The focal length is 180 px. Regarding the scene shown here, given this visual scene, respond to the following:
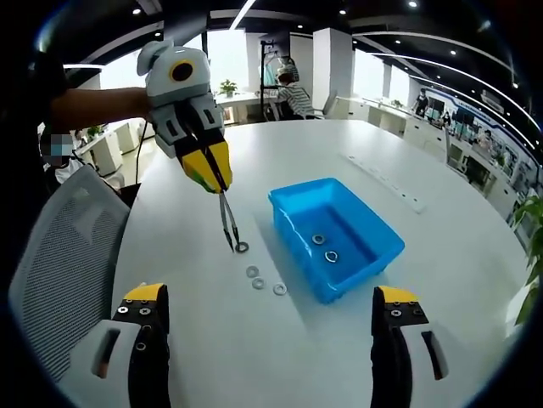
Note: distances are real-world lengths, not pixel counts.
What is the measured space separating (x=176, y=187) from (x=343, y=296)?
38.9 cm

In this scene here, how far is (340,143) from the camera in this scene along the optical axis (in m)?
0.58

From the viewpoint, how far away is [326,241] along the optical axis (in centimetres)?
24.8

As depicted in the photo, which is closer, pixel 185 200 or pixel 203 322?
pixel 203 322

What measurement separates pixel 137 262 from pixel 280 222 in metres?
0.23

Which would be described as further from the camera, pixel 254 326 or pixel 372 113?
pixel 372 113

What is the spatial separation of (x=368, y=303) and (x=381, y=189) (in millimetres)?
279

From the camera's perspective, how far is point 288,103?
7.008 feet

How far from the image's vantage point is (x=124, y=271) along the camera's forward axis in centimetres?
19.5

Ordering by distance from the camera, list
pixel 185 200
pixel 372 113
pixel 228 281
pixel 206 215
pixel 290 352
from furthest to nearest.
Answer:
1. pixel 372 113
2. pixel 185 200
3. pixel 206 215
4. pixel 228 281
5. pixel 290 352

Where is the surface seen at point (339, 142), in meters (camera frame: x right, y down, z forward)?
(0.242, -0.236, 0.586)

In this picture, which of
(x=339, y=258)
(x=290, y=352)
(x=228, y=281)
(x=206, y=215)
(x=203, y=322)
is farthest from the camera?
(x=206, y=215)

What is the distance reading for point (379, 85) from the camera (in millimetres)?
3515

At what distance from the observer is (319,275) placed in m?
0.16

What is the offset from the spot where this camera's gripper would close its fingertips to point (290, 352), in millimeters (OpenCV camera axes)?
(14, 83, 12)

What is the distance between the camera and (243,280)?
20.6 centimetres

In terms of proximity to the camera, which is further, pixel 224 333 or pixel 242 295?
pixel 242 295

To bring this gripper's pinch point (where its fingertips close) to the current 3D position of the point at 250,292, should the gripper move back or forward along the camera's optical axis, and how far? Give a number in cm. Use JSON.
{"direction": "forward", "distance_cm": 6.7}

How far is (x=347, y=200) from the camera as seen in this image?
26.5cm

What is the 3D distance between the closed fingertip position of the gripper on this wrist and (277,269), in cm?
9.4

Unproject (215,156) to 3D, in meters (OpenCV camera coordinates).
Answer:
(-0.056, -0.049, 0.163)

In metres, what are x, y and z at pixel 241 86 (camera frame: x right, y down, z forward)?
(-0.661, -2.560, 3.119)

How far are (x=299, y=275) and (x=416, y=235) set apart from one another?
23.5 centimetres

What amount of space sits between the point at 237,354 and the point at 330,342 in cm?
9.6

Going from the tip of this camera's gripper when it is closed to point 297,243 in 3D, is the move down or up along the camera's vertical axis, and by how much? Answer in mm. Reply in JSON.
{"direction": "up", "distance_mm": 20}

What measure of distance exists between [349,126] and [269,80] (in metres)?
1.27

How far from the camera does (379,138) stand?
2.265 feet
